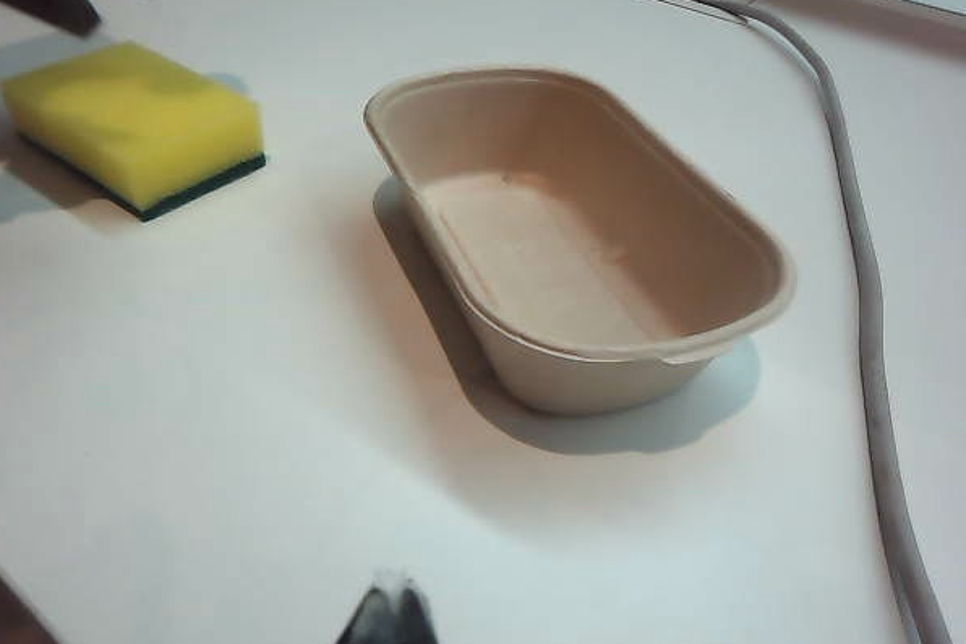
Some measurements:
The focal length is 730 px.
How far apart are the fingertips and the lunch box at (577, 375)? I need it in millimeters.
134 mm
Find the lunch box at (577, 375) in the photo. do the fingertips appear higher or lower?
lower
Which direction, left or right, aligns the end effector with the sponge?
left
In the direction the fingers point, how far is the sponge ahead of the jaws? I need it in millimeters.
259 mm
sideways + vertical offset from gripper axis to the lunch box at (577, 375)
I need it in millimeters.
right 43 mm, down 49 mm
